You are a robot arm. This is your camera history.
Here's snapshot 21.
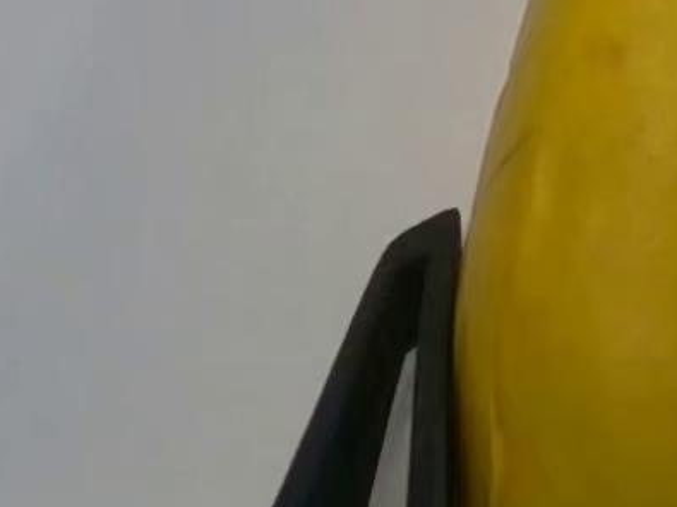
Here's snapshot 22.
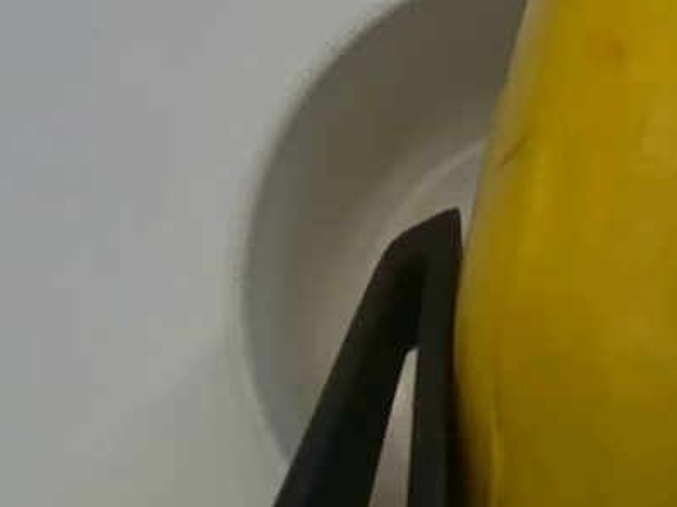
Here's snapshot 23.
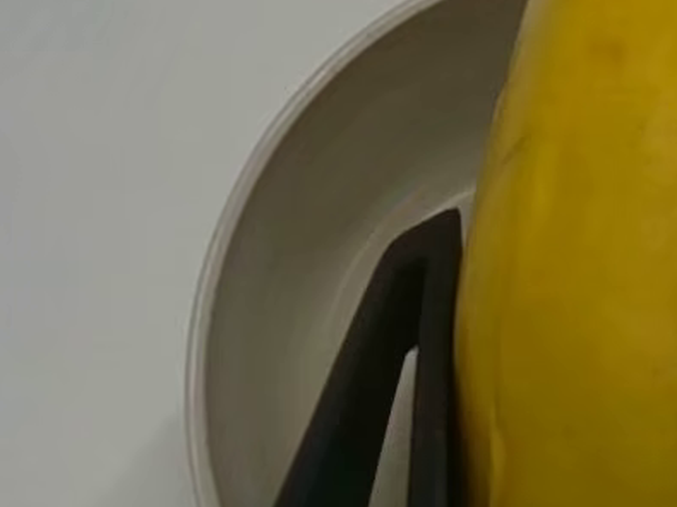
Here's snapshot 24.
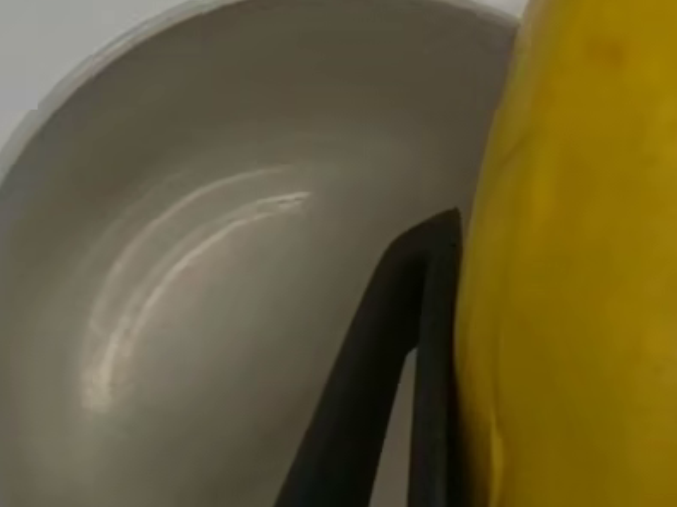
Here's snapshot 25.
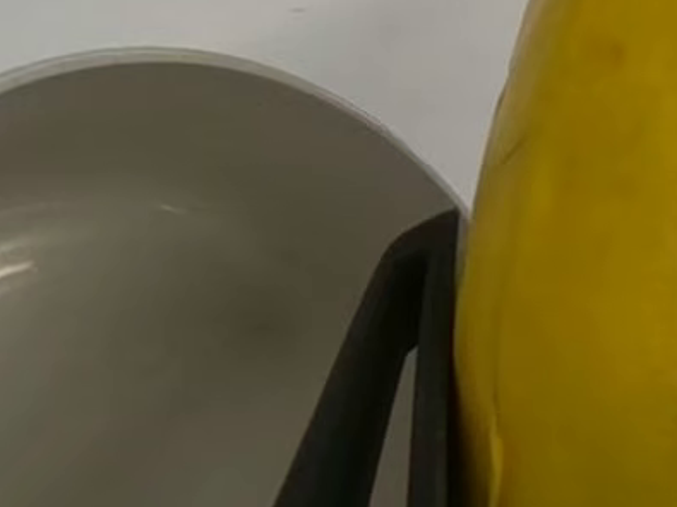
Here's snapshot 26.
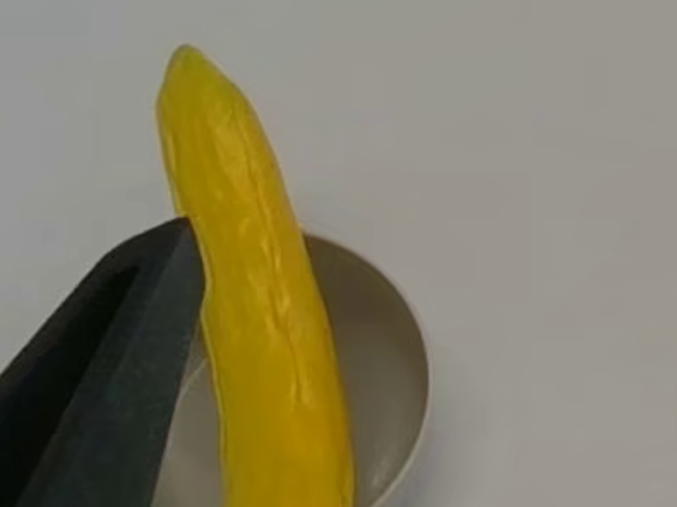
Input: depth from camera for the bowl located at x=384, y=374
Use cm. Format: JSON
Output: {"value_cm": 38.4}
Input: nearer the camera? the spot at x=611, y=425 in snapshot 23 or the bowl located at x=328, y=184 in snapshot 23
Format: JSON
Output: {"value": "spot at x=611, y=425 in snapshot 23"}
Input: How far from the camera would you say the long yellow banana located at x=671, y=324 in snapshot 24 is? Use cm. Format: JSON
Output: {"value_cm": 7.8}
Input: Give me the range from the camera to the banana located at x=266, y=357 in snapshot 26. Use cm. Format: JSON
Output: {"value_cm": 31.2}
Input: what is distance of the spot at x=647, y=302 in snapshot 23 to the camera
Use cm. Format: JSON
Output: {"value_cm": 7.8}
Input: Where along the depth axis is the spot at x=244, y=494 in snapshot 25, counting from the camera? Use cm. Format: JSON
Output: {"value_cm": 21.5}
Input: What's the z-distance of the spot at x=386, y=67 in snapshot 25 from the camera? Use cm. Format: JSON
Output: {"value_cm": 25.4}
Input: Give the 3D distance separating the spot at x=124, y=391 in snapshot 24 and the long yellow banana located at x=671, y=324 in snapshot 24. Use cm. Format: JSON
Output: {"value_cm": 14.4}
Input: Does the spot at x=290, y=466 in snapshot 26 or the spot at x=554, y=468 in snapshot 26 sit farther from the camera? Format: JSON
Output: {"value": "spot at x=554, y=468 in snapshot 26"}
